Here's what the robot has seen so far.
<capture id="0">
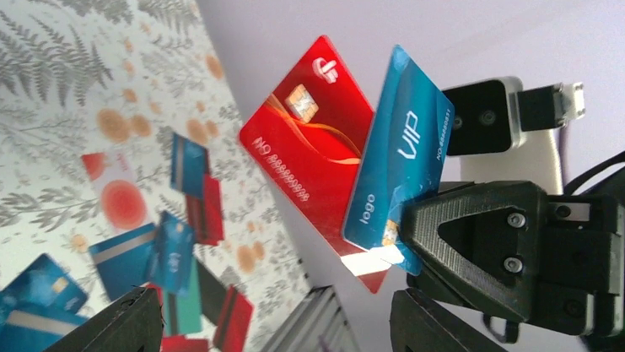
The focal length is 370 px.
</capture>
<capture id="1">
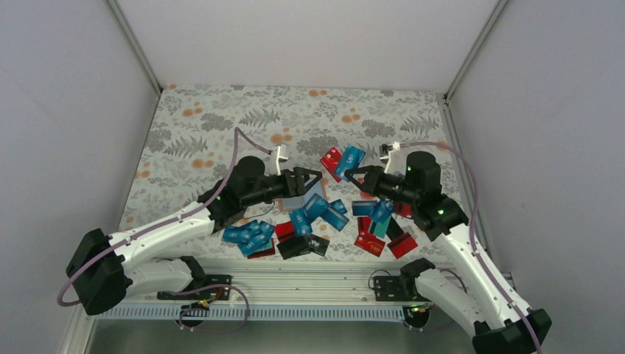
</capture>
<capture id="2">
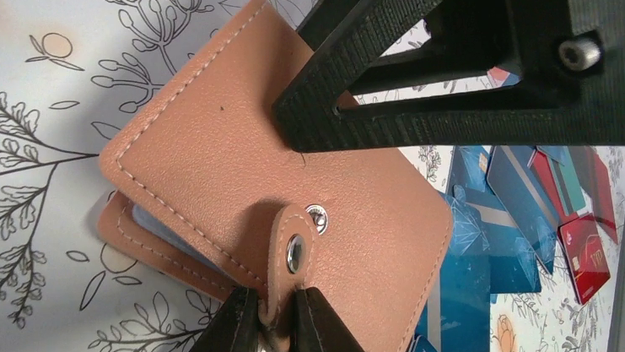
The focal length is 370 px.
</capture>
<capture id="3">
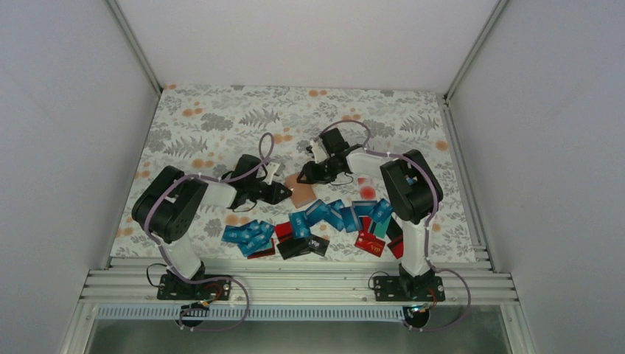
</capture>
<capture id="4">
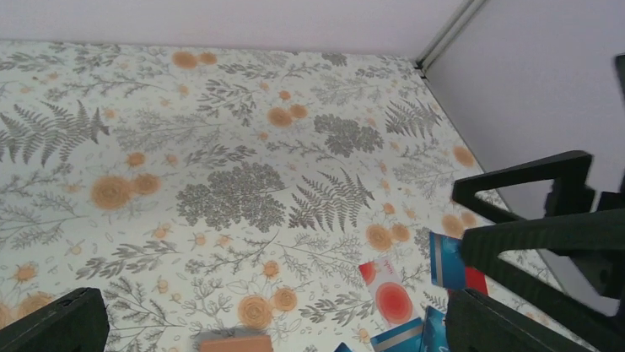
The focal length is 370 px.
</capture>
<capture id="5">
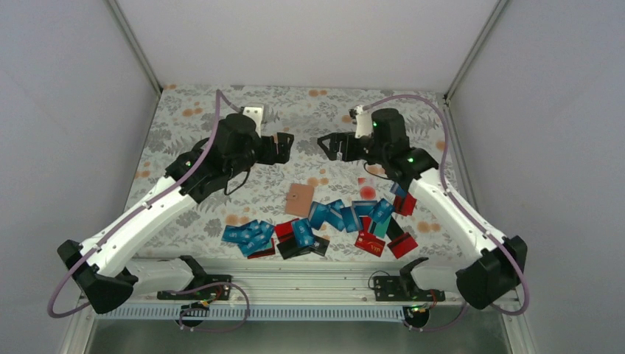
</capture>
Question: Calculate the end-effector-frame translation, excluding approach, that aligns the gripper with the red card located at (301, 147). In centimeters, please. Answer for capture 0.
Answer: 0.8 centimeters right; 2.9 centimeters up

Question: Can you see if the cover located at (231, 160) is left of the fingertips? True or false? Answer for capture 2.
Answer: true

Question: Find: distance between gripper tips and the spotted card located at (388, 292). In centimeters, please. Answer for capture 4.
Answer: around 43.0 centimeters

